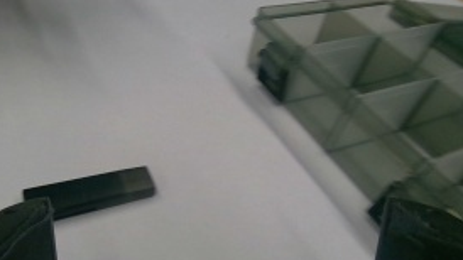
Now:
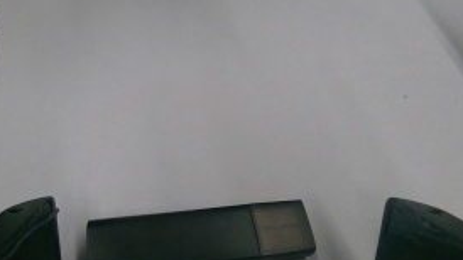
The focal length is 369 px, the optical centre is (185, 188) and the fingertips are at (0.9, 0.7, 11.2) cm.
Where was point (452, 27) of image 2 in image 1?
[231, 75]
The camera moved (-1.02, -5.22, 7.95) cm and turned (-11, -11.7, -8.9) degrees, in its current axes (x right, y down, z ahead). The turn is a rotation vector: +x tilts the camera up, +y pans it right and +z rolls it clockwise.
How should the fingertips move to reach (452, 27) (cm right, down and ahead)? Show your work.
Match in image 1: (231, 75)
Lens distortion: small
Without the rotation = (231, 75) rotated by (11, 11.7, 8.9) degrees = (344, -1)
Shift in x = 344 − 452 = -108 px
Pixels from centre = 344 − 185 = 159 px
Depth = (focal length × move right − pixels from centre × move ahead) ÷ shift = (369 × (-1.02) − 159 × 7.95) ÷ (-108) = (-376.38 − 1264.05) ÷ (-108) = -1640.43 ÷ (-108) = 15.2 cm
Right of the camera = (x − centre x) × depth ÷ focal length = (452 − 185) × 15.2 ÷ 369 = 11.0 cm
Down from the camera = (y − centre y) × depth ÷ focal length = (27 − 188) × 15.2 ÷ 369 = -6.6 cm
Offset = (right, down, depth) − fingertips = (11.0, -6.6, 15.2) − (0.9, 0.7, 11.2) = (10.1, -7.3, 4.0) cm
If I closed now, would that point be between the fingertips? no
